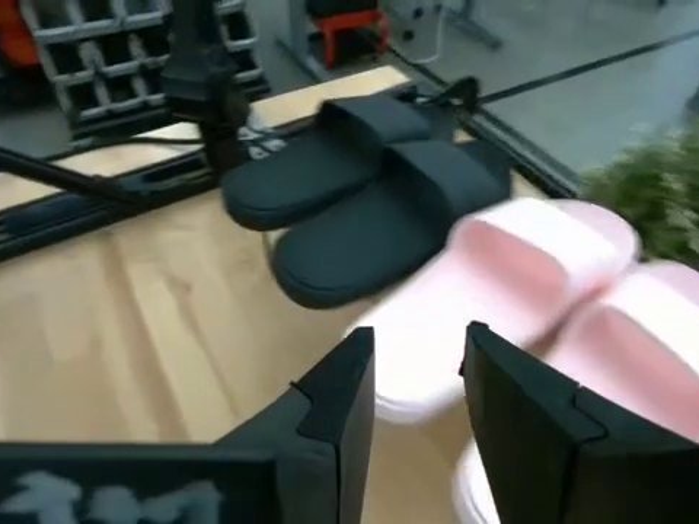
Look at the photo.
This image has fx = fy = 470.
Seen by the camera, which item is not farther right, the strap at (372, 122) or the plant at (695, 184)?
Answer: the strap
If someone wants to set a spoon beside the pink slide at (536, 252) on the same side as the gripper, which side, left or right, in the camera's view should they use?
Answer: left
Which side of the photo, top or bottom, should a crop start from so that the pink slide at (536, 252) disappears before the strap at (372, 122)?
Answer: bottom
If the photo is revealed on screen with a downward wipe, which of the pink slide at (536, 252) or the strap at (372, 122) shows up first?
Answer: the strap
If a detector's box for the pink slide at (536, 252) landed squarely on the strap at (372, 122), is the box displaced to the right or left of where it belongs?
Answer: left
If the gripper is at the image centre, which way, right or left, must it move in the image to get away from the plant at (695, 184)?
Answer: left
